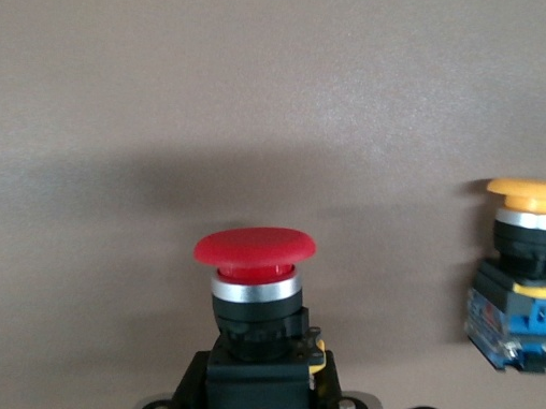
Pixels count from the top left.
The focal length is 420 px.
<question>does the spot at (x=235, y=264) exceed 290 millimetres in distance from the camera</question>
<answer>Nope</answer>
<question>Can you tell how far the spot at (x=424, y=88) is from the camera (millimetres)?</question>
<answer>It's roughly 179 millimetres from the lens.</answer>
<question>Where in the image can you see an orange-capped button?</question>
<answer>(x=530, y=279)</answer>
